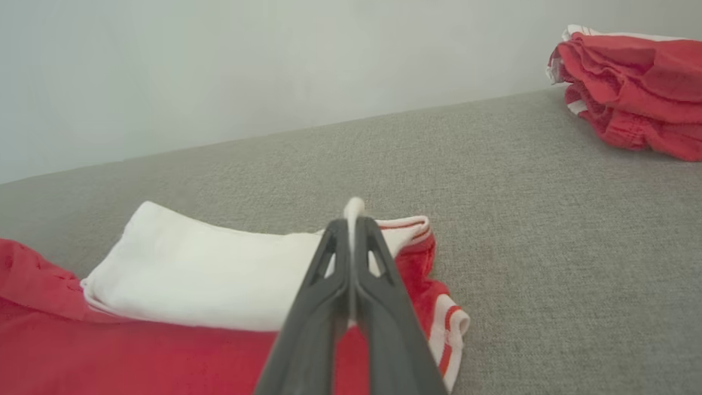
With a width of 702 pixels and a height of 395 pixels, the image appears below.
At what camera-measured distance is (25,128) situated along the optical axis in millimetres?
670

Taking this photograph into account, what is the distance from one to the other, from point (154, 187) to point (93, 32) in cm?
36.6

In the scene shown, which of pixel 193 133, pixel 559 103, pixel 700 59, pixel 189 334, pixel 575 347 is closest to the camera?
pixel 575 347

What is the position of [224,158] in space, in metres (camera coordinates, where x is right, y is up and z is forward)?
(-0.129, 0.039, 0.378)

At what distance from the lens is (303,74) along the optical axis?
1.778ft

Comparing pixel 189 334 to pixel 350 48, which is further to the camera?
pixel 350 48

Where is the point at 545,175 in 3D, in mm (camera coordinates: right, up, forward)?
(124, 14, 232)

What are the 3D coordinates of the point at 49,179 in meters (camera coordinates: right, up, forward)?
(-0.379, 0.023, 0.466)

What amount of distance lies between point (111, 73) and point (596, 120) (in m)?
0.653

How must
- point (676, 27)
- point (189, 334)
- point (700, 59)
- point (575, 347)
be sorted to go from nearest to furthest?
point (575, 347) < point (189, 334) < point (700, 59) < point (676, 27)

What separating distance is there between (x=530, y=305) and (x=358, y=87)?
438mm

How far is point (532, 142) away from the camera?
27.0 cm

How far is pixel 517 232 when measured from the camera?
0.197 m

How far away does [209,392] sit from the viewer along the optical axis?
0.515ft

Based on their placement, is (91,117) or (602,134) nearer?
(602,134)

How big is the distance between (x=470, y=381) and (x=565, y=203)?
0.405 feet

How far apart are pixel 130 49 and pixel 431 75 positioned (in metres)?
0.441

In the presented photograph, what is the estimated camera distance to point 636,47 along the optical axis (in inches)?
8.49

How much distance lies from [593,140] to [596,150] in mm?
13

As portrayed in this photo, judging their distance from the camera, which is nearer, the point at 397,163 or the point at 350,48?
the point at 397,163

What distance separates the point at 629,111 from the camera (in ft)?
0.705

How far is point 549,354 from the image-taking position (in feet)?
0.467

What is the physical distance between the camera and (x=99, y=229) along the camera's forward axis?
0.299 m
